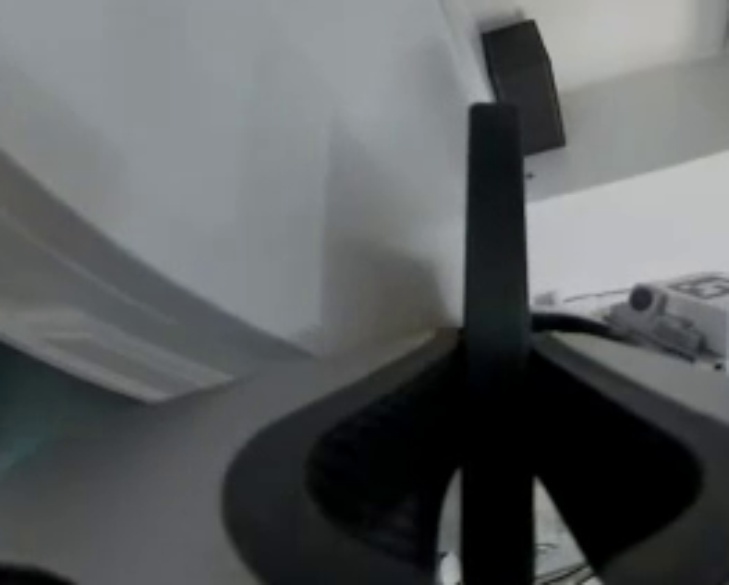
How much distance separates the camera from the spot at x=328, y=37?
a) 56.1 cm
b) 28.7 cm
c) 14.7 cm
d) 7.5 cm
c
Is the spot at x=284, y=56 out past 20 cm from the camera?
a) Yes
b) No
b
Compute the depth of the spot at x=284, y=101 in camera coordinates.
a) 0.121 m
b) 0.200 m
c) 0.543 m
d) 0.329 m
a
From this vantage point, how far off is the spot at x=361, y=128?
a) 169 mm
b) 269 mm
a
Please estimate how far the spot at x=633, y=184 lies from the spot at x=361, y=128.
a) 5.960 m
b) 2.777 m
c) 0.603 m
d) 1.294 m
c
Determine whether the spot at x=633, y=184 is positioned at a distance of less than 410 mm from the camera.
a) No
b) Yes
a
